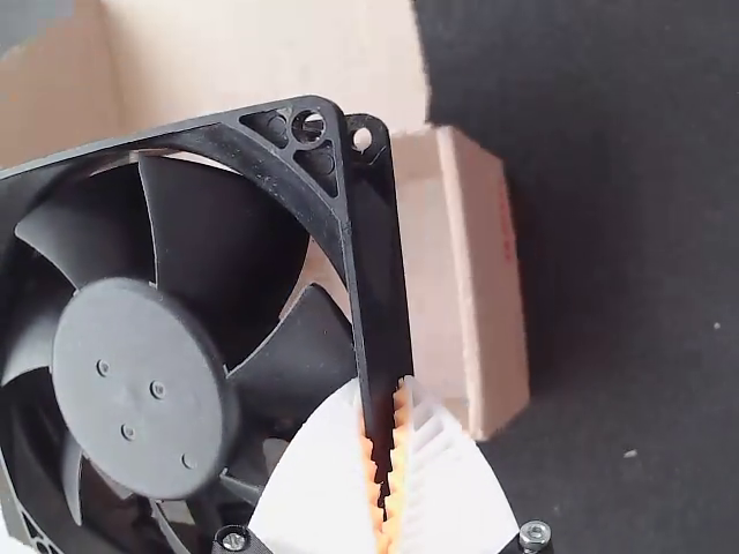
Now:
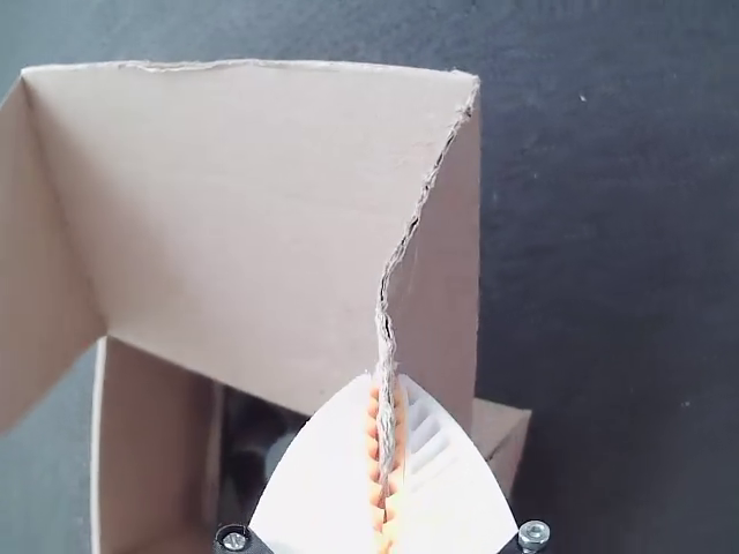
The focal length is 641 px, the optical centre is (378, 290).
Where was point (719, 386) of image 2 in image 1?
[671, 118]
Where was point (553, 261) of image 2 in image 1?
[506, 60]
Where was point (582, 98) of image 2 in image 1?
out of view
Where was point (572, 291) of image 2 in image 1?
[526, 77]
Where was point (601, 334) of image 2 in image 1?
[559, 101]
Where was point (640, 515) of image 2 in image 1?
[644, 245]
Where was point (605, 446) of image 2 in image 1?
[592, 189]
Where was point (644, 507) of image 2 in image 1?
[645, 236]
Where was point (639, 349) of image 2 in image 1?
[593, 105]
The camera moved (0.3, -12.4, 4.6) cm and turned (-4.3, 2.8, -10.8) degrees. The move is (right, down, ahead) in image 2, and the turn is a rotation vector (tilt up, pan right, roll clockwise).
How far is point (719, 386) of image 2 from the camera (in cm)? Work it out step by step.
Same point in image 1: (671, 118)
Lens distortion: too large to triangulate
Depth ~ 24.0 cm
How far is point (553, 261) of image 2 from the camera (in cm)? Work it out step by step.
Same point in image 1: (506, 60)
Lens distortion: too large to triangulate
Depth ~ 27.1 cm
